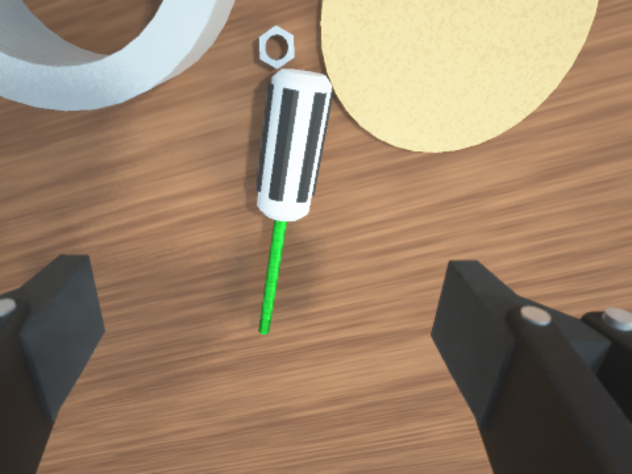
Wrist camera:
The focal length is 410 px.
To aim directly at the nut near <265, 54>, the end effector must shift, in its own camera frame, up.
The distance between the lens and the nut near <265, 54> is 15.3 centimetres.
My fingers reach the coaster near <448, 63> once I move 6.8 centimetres to the right, 4.7 centimetres up and 8.7 centimetres forward.
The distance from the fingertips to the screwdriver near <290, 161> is 7.0 centimetres.
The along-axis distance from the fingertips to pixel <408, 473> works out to 9.3 centimetres.
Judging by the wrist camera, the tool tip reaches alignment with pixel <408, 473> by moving down.
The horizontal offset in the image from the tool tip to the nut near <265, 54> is 0.2 centimetres to the left.
